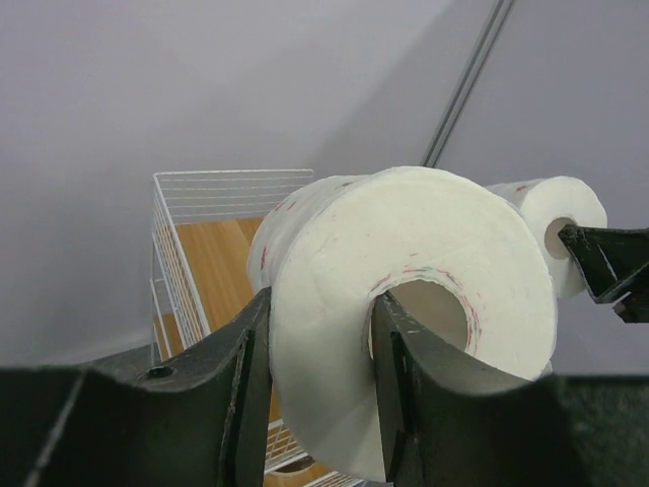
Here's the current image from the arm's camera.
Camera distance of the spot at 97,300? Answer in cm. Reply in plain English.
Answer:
Roughly 69.4 cm.
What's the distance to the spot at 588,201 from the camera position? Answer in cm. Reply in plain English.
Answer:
Approximately 35.0 cm.
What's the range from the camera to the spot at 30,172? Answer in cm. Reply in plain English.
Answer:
Approximately 50.5 cm.
